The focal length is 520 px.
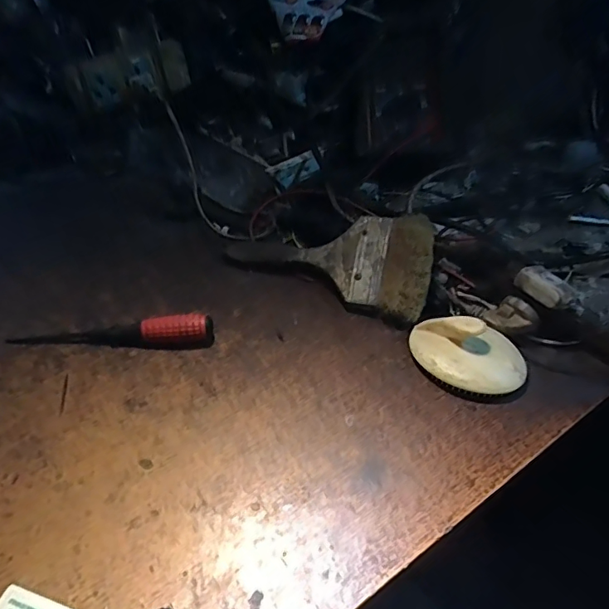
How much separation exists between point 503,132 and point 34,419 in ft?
2.239

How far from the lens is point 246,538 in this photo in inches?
12.65

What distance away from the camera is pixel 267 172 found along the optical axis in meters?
0.608

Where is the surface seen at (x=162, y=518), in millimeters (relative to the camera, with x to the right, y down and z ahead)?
(-90, 136, 329)

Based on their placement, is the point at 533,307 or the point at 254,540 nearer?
the point at 254,540

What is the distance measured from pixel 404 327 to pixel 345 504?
17.4 cm

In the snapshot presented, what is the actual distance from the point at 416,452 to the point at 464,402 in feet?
0.204

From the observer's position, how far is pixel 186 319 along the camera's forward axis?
435mm

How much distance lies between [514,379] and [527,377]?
14 millimetres

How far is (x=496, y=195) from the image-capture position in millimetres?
591

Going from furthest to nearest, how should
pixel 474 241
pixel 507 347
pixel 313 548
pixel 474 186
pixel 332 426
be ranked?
pixel 474 186, pixel 474 241, pixel 507 347, pixel 332 426, pixel 313 548

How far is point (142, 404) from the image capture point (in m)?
0.397

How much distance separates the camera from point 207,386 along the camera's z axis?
411 millimetres

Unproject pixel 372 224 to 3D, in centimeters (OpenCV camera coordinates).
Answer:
(6.5, -7.6, 49.7)

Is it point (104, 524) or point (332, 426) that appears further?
point (332, 426)

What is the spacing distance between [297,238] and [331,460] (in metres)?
0.267

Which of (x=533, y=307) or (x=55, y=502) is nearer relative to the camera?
(x=55, y=502)

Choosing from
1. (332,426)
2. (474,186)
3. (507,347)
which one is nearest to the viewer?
(332,426)

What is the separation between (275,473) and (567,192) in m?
0.465

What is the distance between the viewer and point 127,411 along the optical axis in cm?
39.1

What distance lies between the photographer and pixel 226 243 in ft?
1.783

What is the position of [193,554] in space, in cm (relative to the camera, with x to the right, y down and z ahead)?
(-6.7, 15.1, 31.4)

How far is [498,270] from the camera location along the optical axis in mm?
487
